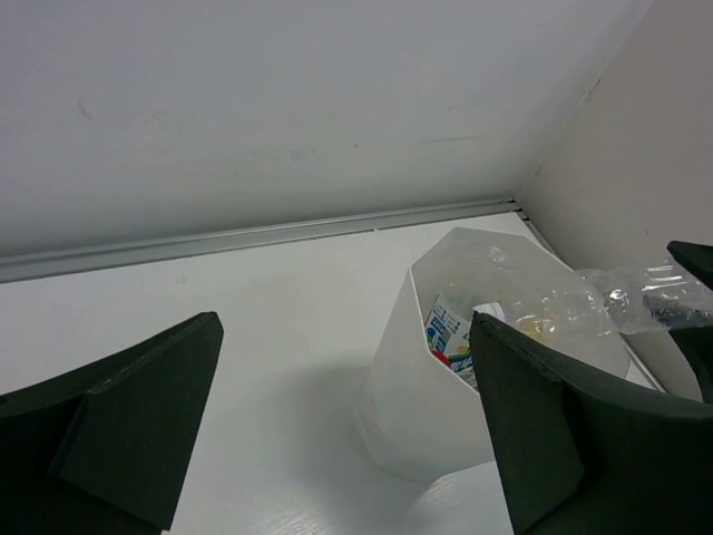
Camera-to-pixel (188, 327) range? Approximately 12.7 cm.
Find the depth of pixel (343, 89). Around 64.5 cm.
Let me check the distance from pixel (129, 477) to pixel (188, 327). I get 4.4 cm.
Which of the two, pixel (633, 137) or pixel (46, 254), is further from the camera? Pixel (633, 137) sits farther back.
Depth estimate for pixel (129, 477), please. Pixel (129, 477) sits about 9.3 cm away.
